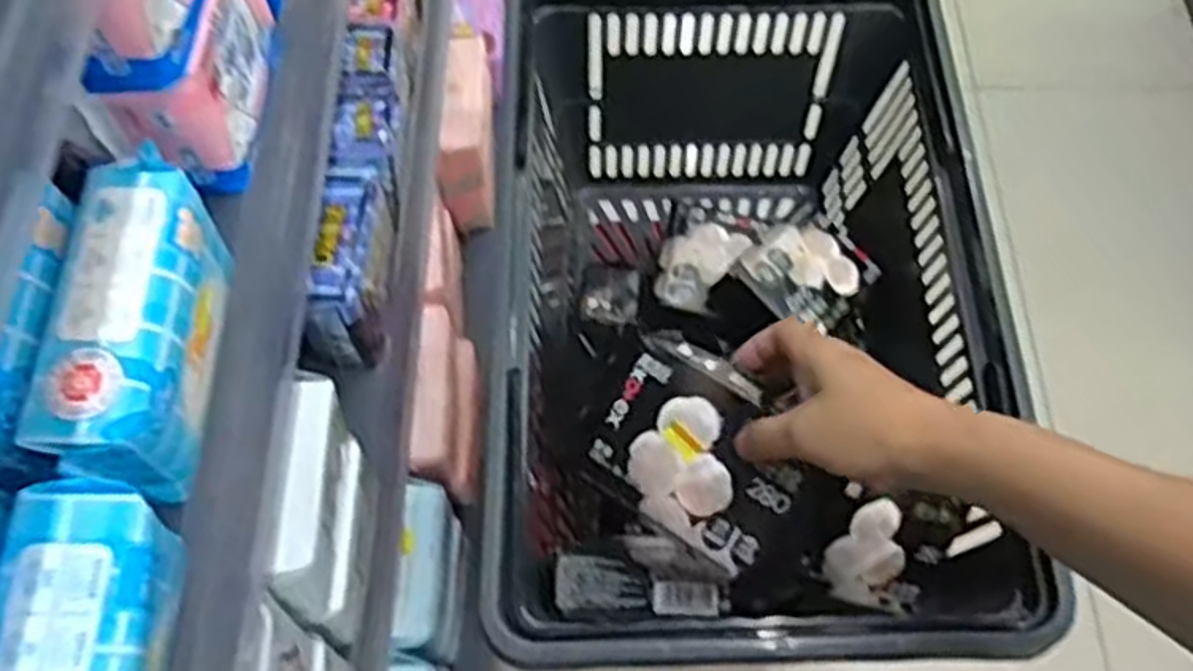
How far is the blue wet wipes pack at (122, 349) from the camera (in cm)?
39.7
